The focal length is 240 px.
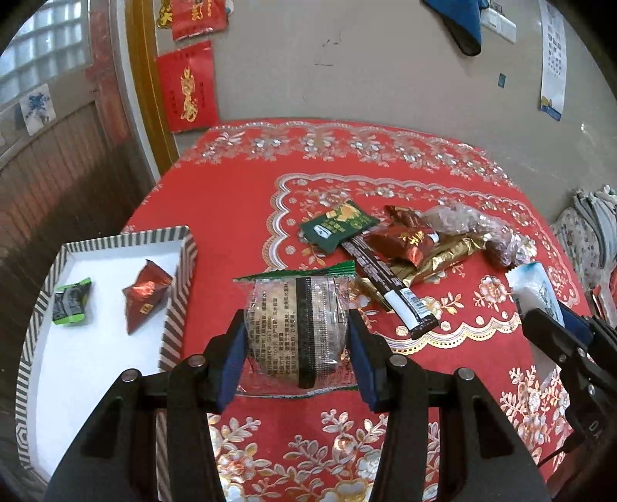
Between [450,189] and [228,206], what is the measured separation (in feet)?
1.271

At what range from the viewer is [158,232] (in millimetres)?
230

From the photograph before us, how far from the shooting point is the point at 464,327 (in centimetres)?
19.5

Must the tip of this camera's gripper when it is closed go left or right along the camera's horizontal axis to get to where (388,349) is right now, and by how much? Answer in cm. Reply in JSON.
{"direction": "right", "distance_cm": 3.6}

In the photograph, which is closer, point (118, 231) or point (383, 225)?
point (383, 225)

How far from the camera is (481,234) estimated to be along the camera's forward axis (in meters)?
0.249

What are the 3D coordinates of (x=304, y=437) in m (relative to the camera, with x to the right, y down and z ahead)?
(0.005, 0.139, 0.141)

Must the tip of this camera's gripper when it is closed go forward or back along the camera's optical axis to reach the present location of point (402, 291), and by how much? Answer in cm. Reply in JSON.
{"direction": "forward", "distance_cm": 5.6}

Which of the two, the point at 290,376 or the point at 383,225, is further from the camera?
the point at 383,225

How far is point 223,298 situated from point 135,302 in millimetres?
88

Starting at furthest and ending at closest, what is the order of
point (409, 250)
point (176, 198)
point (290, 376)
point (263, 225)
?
point (176, 198) → point (263, 225) → point (409, 250) → point (290, 376)

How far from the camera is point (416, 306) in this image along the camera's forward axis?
6.77 inches

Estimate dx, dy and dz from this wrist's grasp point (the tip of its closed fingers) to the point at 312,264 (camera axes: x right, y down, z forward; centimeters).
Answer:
(1.7, -2.3, 12.0)

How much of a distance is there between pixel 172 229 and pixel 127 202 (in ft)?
1.510

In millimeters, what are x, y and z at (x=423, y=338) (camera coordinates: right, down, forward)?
(120, 80, 193)

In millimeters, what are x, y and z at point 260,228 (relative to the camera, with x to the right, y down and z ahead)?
(-44, -31, 287)

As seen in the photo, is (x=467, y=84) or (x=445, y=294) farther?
(x=467, y=84)

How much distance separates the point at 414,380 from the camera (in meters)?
0.065

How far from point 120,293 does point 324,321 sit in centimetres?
24.2

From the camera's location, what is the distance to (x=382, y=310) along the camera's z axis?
0.702 feet

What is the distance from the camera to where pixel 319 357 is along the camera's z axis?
0.099m

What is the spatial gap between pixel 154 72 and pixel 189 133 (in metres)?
0.240

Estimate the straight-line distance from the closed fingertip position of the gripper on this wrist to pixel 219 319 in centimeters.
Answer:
10.8

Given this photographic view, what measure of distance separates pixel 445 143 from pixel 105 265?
807 mm

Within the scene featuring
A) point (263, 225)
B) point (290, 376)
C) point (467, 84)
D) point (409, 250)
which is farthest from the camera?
point (467, 84)

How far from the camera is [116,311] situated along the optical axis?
201 mm

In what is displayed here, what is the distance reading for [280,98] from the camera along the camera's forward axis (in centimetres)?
54.4
